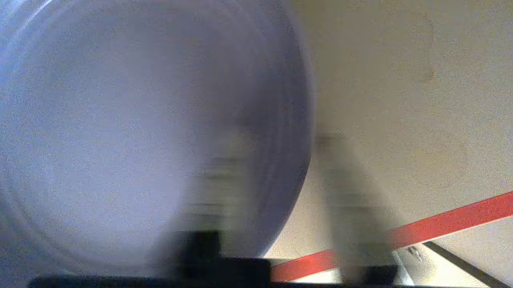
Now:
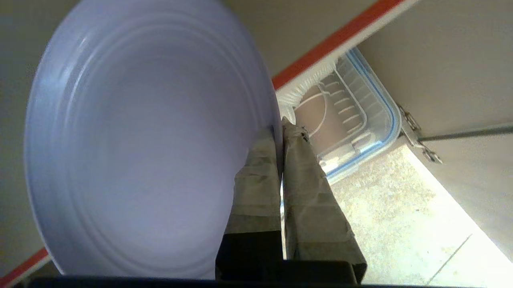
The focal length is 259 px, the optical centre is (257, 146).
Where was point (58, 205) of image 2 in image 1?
out of view
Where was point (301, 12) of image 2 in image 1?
[387, 157]
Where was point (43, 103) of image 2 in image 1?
out of view
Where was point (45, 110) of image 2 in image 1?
out of view
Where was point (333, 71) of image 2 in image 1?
hidden
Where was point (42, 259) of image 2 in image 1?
out of view
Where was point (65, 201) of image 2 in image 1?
out of view
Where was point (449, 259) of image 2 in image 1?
out of view
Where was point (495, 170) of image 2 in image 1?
out of view
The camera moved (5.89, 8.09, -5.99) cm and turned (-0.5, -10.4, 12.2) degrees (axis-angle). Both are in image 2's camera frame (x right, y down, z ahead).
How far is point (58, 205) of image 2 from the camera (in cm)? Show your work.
Match in image 1: out of view, so can't triangulate
Depth by eye ≈ 19.5 cm
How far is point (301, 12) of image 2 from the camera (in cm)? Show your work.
Match in image 1: (387, 157)
Lens distortion: small
Without the rotation = (387, 157) rotated by (0.5, 10.4, -12.2) degrees = (451, 119)
Shift in x = 451 - 301 = 150 px
Pixels from centre = 451 - 257 = 194 px
Depth = (focal length × move right - pixels from centre × move ahead) / shift = (259 × 5.89 - 194 × (-5.99)) / 150 = (1525.51 - (-1162.06)) / 150 = 2687.57 / 150 = 17.9 cm
